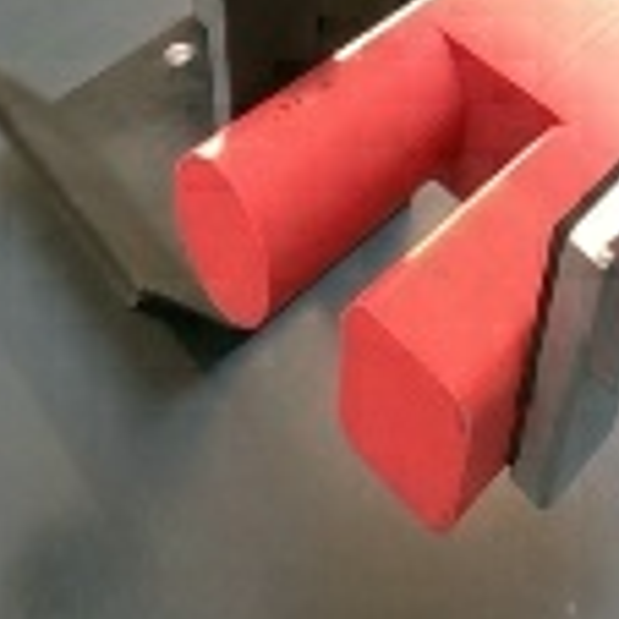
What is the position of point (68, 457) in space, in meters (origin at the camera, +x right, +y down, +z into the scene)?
(-0.072, 0.034, 0.258)

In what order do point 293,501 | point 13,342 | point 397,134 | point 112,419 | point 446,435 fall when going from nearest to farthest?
point 446,435, point 397,134, point 293,501, point 112,419, point 13,342

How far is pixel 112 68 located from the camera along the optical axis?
1.146ft

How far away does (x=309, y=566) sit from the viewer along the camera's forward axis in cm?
23.2

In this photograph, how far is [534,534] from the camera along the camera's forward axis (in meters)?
0.231

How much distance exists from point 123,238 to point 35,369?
0.152ft

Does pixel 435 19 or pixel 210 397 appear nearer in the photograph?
pixel 435 19

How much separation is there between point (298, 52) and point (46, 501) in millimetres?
134

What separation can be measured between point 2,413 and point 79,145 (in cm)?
8.3

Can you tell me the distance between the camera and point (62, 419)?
266 mm

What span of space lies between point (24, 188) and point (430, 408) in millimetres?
239

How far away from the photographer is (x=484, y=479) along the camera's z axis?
0.131 metres

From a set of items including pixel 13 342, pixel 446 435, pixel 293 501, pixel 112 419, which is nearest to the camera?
pixel 446 435

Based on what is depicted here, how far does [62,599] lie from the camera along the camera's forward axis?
23.2 cm

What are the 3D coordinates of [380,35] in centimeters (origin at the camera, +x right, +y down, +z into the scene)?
(1.4, -3.9, 17.2)

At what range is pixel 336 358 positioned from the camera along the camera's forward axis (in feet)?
0.888

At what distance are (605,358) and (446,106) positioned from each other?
66mm

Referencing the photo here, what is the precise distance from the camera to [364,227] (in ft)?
0.543

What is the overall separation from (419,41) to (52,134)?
170 millimetres

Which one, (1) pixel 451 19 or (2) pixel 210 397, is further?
(2) pixel 210 397

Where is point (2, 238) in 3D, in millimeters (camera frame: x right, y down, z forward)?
(-108, -18, 312)

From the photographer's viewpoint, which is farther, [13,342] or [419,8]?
[13,342]

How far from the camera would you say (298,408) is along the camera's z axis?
0.858ft
